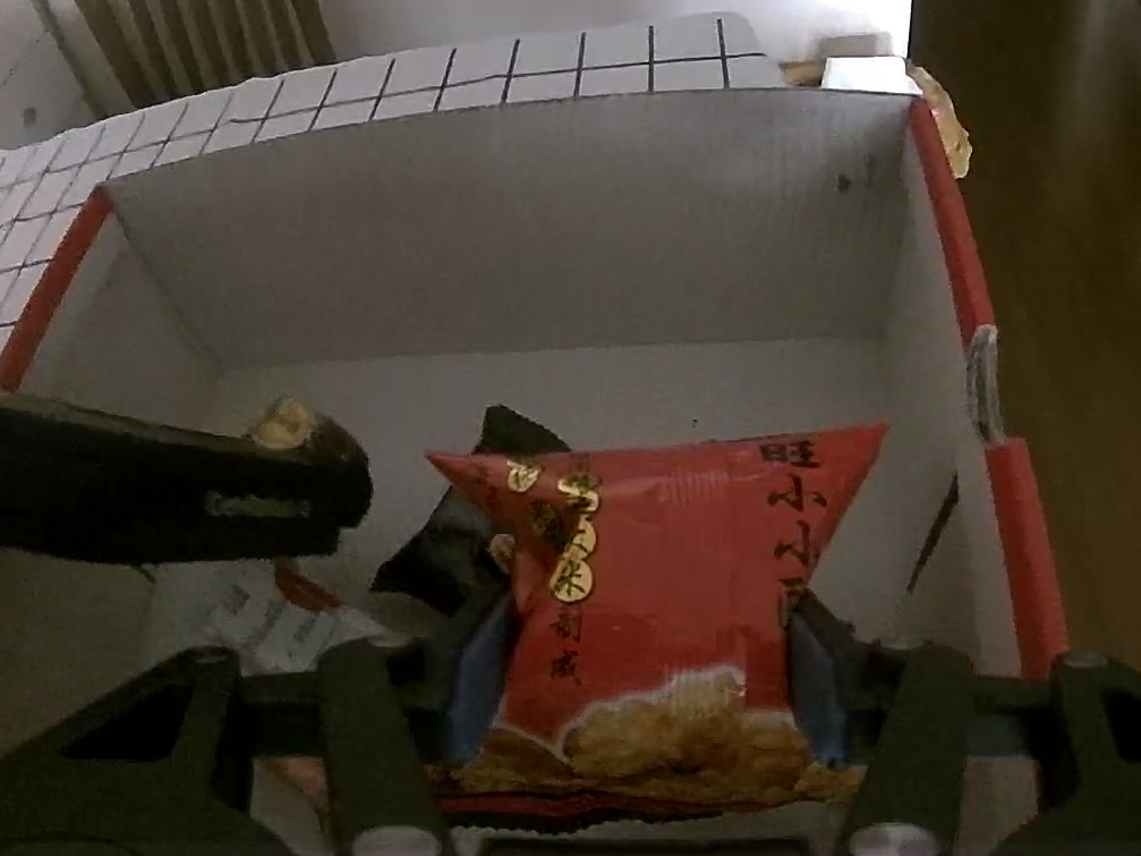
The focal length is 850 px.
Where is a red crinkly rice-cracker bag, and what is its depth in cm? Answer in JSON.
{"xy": [663, 569], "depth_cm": 12.5}
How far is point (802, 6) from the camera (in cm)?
109.2
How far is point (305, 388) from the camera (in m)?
0.32
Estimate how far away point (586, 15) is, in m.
1.10
